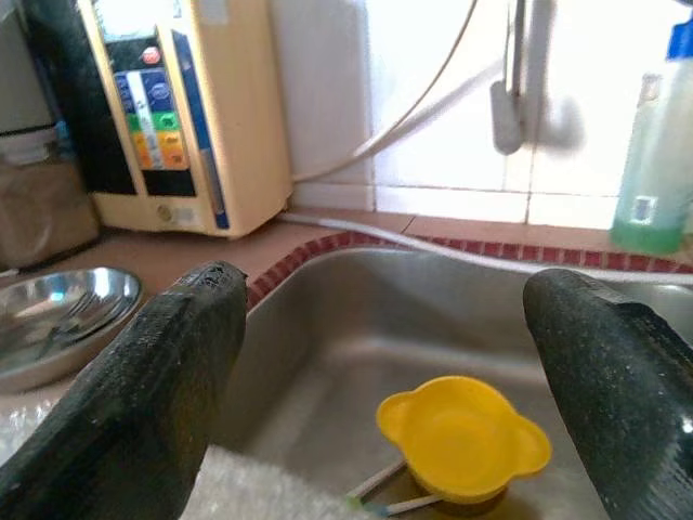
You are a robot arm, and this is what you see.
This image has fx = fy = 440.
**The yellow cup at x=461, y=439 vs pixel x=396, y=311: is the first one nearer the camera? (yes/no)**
Yes

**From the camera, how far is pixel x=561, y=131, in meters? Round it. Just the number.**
0.46

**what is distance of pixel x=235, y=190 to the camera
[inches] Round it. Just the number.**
18

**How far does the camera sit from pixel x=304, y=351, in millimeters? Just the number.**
512

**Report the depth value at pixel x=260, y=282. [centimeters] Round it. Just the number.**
44

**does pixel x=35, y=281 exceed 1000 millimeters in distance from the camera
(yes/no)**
No

